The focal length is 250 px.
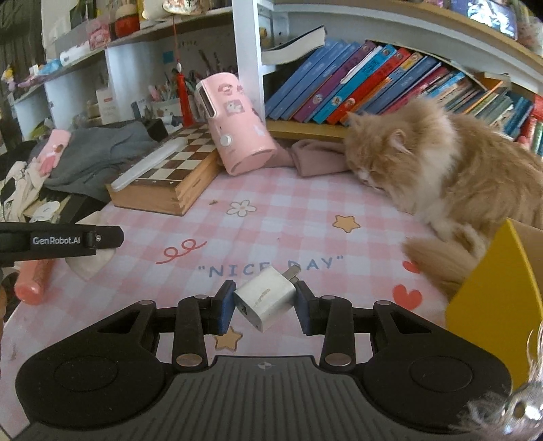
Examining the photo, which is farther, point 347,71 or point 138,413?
point 347,71

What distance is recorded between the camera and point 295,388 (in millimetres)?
46

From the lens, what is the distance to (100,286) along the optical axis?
0.246m

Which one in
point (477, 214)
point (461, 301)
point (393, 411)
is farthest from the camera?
point (477, 214)

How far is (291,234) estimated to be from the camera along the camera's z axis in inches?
11.75

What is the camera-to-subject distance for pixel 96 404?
0.035 metres

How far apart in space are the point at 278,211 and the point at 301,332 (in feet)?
0.570

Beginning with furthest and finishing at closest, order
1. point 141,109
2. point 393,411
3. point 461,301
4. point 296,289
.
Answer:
point 141,109
point 461,301
point 296,289
point 393,411

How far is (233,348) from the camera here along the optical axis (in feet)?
0.635

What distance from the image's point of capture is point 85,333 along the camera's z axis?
0.056 meters

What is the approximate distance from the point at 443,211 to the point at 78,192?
1.895 ft

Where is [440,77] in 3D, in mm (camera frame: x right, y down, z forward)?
(351, -292, 345)

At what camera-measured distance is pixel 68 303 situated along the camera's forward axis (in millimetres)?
223

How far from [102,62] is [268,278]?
1090 millimetres

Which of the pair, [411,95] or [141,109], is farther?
[141,109]

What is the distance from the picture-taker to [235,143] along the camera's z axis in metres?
0.351

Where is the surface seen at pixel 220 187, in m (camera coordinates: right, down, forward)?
(-0.066, -0.059, 0.389)

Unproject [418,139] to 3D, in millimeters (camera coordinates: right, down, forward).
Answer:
(214, -118, 286)

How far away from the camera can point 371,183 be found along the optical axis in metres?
0.356

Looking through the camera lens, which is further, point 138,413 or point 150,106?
point 150,106

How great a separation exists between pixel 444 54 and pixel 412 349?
71.6cm

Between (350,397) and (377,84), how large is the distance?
20.56 inches

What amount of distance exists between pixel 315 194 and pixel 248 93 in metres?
0.221
